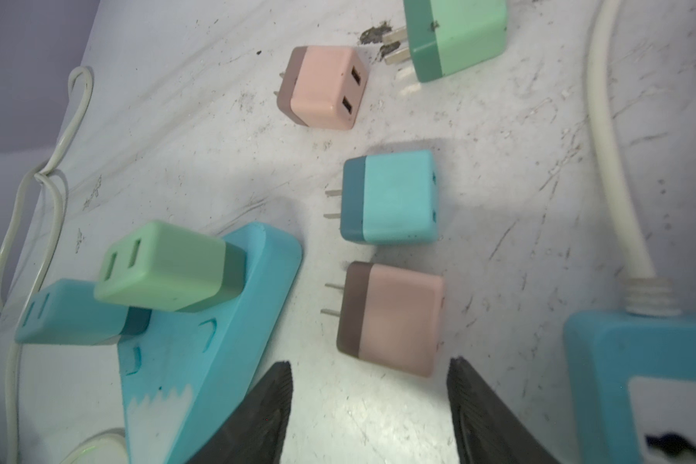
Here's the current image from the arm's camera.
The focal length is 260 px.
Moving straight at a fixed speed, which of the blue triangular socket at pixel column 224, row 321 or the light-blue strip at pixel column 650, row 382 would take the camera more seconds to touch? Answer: the blue triangular socket
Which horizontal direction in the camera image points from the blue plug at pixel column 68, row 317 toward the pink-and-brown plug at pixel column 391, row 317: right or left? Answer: right
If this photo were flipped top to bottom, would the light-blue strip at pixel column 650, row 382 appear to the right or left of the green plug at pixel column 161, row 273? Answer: right
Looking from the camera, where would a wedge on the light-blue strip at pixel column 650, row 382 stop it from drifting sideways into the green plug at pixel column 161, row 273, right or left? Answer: left
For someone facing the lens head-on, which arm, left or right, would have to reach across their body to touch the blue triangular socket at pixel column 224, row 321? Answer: left
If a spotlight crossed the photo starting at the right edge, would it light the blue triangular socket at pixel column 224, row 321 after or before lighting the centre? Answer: after
